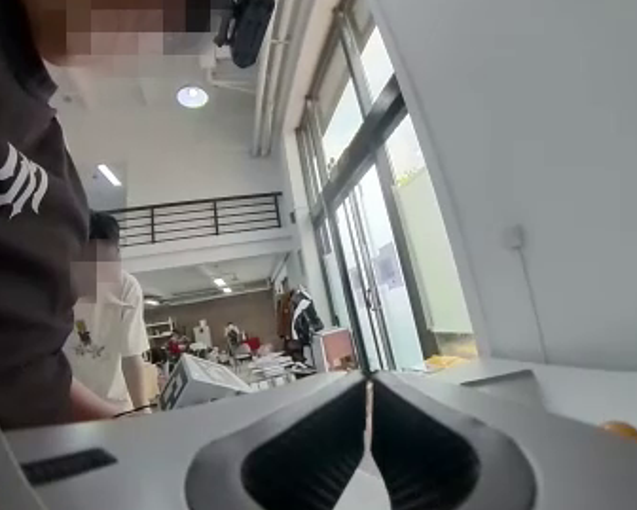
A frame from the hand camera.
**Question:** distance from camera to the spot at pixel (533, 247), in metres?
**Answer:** 0.962 metres.

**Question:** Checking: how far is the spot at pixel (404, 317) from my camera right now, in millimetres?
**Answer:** 2657 millimetres.

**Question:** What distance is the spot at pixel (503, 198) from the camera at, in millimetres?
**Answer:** 1079 millimetres.

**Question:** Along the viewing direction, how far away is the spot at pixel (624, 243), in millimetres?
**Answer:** 607 millimetres.

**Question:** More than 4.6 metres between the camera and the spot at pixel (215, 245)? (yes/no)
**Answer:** Yes.

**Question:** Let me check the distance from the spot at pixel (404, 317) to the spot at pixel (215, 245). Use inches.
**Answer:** 173.8 inches.

